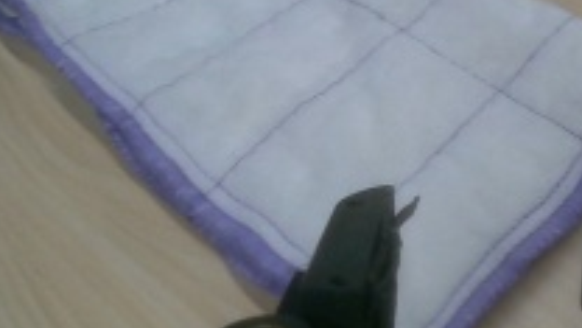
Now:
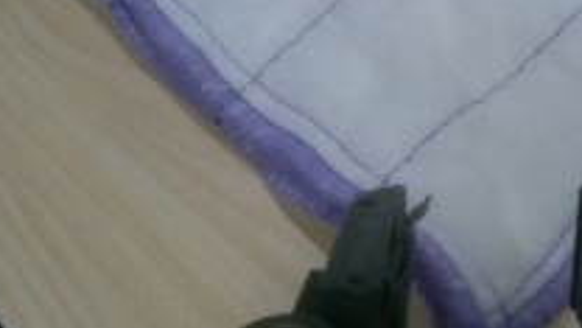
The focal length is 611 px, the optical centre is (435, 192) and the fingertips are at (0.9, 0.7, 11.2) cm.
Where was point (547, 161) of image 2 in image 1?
[441, 236]
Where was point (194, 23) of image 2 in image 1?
[172, 143]
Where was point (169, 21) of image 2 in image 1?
[152, 142]
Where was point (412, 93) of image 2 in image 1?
[339, 189]
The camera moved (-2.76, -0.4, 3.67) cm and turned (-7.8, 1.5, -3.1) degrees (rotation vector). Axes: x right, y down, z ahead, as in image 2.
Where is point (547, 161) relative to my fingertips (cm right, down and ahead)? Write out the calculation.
Same point in image 1: (441, 236)
Lens distortion: small
Corrected for the turn = (441, 236) rotated by (7.8, -1.5, 3.1) degrees = (425, 153)
Disparity in x = 425 - 547 = -122 px
Pixels from centre = 425 - 435 = -10 px
Depth = (focal length * move right - pixels from centre * move ahead) / disparity = (611 * (-2.76) - (-10) * 3.67) / (-122) = (-1686.36 - (-36.7)) / (-122) = -1649.66 / (-122) = 13.5 cm
Right of the camera = (x - centre x) * depth / focal length = (547 - 435) * 13.5 / 611 = 2.5 cm
Down from the camera = (y - centre y) * depth / focal length = (161 - 192) * 13.5 / 611 = -0.7 cm
From the fingertips = (right, down, depth) - fingertips = (2.5, -0.7, 13.5) - (0.9, 0.7, 11.2) = (1.6, -1.4, 2.3) cm
Between the fingers? no
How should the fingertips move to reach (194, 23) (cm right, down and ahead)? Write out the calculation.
Same point in image 1: (172, 143)
Lens distortion: small
Corrected for the turn = (172, 143) rotated by (7.8, -1.5, 3.1) degrees = (152, 42)
Disparity in x = 152 - 194 = -42 px
Pixels from centre = 152 - 435 = -283 px
Depth = (focal length * move right - pixels from centre * move ahead) / disparity = (611 * (-2.76) - (-283) * 3.67) / (-42) = (-1686.36 - (-1038.61)) / (-42) = -647.75 / (-42) = 15.4 cm
Right of the camera = (x - centre x) * depth / focal length = (194 - 435) * 15.4 / 611 = -6.1 cm
Down from the camera = (y - centre y) * depth / focal length = (23 - 192) * 15.4 / 611 = -4.3 cm
From the fingertips = (right, down, depth) - fingertips = (-6.1, -4.3, 15.4) - (0.9, 0.7, 11.2) = (-7.0, -5.0, 4.2) cm
Between the fingers? no
